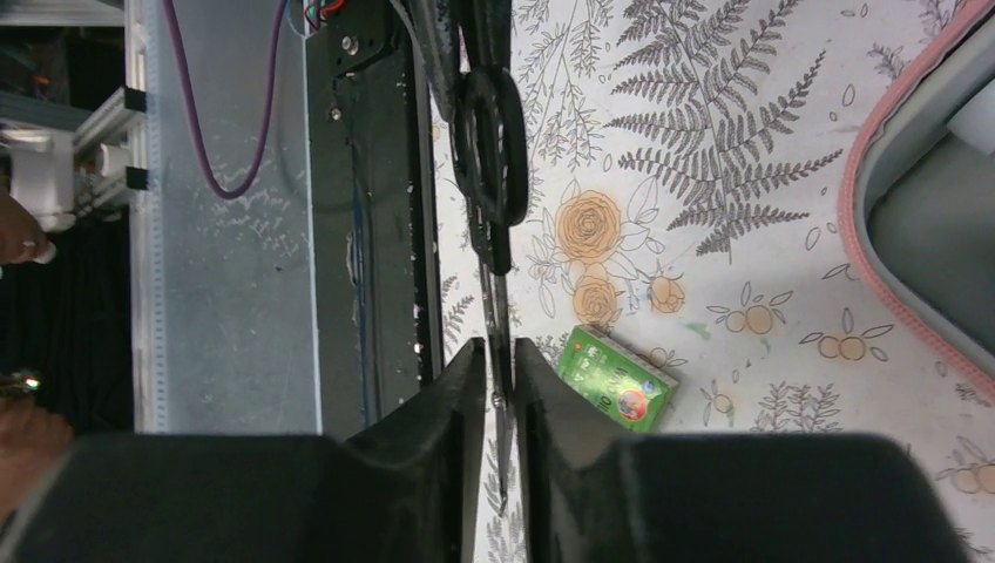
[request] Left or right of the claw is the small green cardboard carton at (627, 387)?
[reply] right
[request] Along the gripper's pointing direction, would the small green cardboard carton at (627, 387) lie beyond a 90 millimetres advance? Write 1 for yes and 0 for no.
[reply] 0
